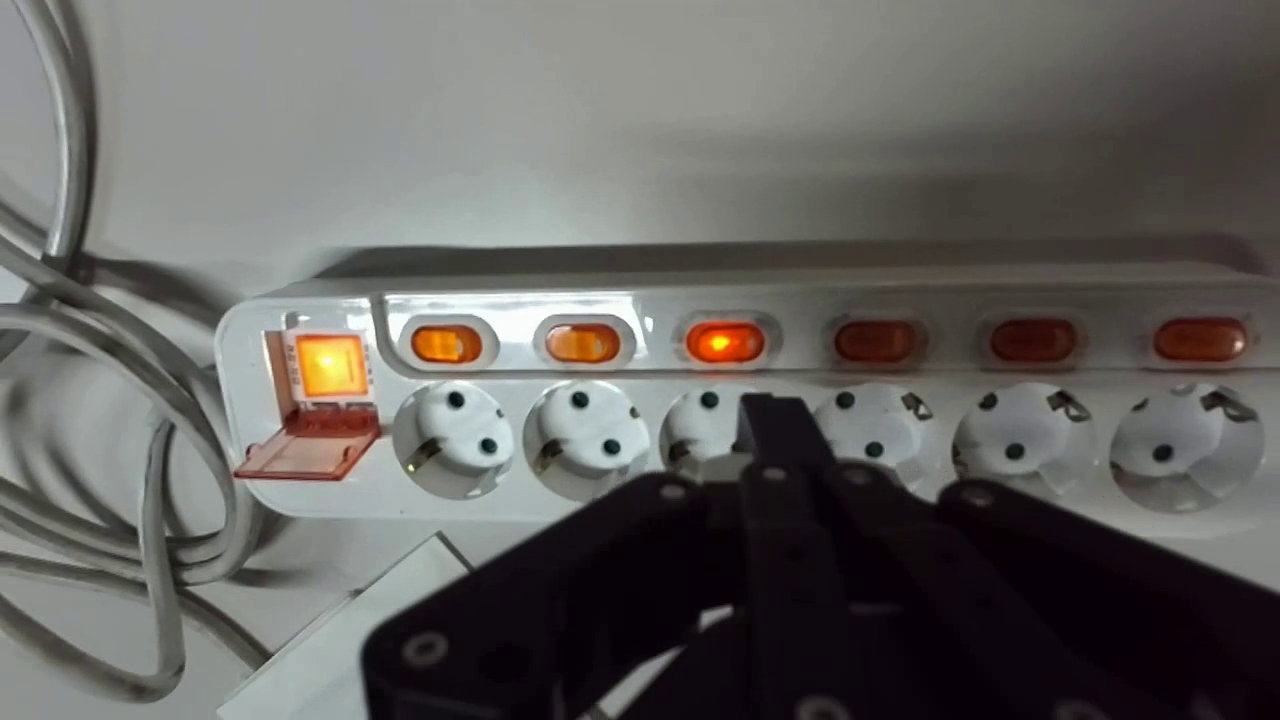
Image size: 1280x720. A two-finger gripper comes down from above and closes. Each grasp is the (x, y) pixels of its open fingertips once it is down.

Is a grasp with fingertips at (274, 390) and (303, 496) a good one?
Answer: Yes

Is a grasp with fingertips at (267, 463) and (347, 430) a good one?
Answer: No

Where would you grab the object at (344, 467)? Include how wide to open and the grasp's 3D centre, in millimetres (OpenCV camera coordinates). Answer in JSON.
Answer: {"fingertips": [[354, 369], [386, 516]], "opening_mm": 48, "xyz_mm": [-84, 25, 227]}

